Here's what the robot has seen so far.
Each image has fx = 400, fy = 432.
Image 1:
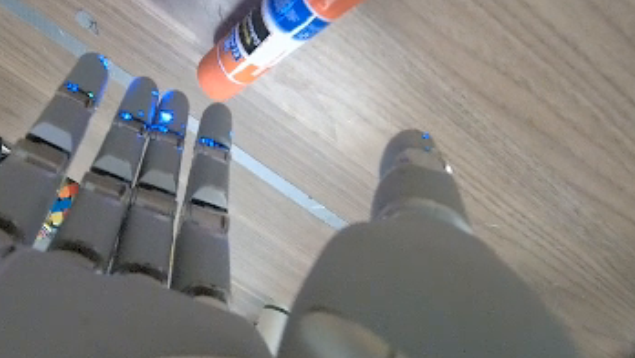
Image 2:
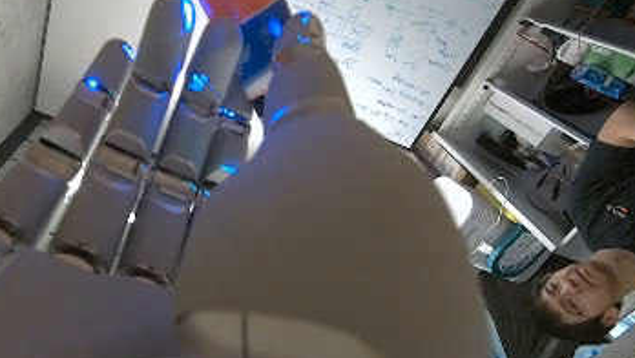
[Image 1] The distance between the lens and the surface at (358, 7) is 20.0 cm.
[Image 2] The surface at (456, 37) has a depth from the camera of 211.7 cm.
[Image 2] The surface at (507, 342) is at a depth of 221.5 cm.
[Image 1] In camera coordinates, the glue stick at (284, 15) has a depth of 17.8 cm.
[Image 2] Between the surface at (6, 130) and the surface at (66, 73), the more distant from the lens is the surface at (66, 73).
